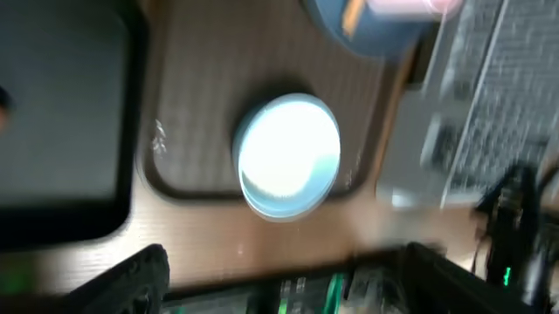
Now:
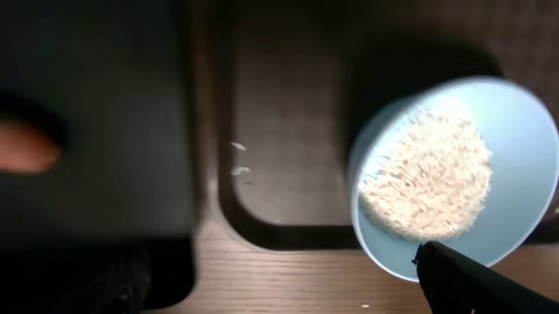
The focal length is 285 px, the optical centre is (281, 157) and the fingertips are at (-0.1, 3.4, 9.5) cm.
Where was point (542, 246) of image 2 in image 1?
[336, 205]
